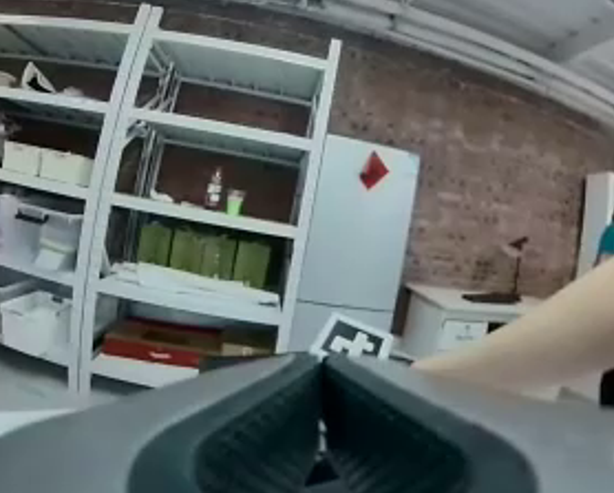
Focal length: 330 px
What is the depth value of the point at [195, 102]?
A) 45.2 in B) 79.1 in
B
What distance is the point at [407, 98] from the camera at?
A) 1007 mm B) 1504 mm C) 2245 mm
C
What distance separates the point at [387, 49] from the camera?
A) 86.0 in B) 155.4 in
A
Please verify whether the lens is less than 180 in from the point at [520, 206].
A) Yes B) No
A
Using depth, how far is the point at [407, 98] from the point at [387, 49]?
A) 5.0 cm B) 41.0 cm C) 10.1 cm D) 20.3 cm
B
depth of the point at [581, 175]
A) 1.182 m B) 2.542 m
B
